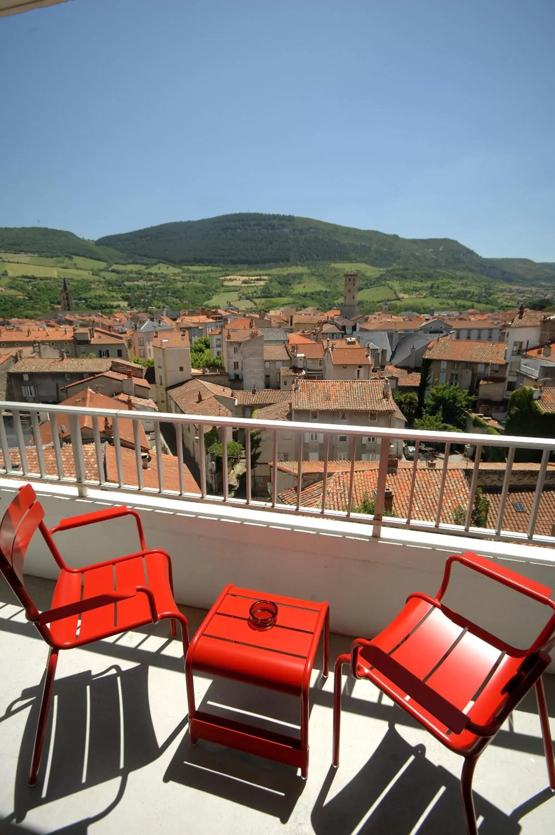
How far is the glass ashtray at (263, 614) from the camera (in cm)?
168.9
